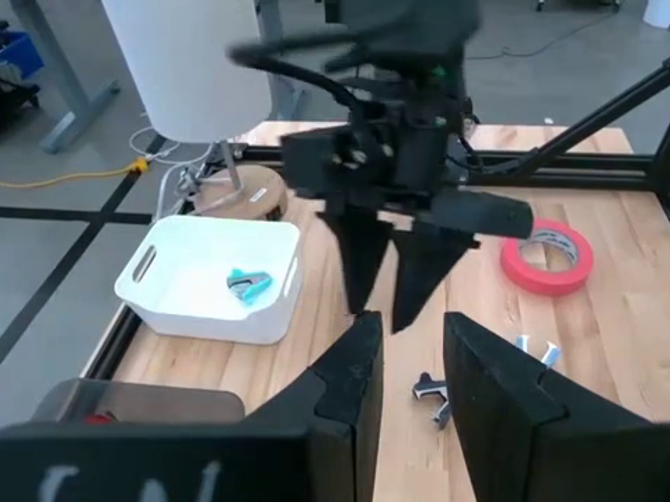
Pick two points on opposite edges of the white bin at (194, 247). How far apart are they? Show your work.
Physical size: about 15.3 cm
Edges: (203, 337), (215, 218)
Apparent size = sqrt((215 - 203)^2 + (337 - 218)^2) = 120 px
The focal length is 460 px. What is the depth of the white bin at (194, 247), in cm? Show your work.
Depth = focal length * physical size / apparent size = 460 * 15.3 / 120 = 58.6 cm
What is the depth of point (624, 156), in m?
0.752
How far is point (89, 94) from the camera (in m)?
2.730
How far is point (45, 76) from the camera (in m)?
3.037
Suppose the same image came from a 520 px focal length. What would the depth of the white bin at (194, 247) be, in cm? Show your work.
Depth = focal length * physical size / apparent size = 520 * 15.3 / 120 = 66.3 cm
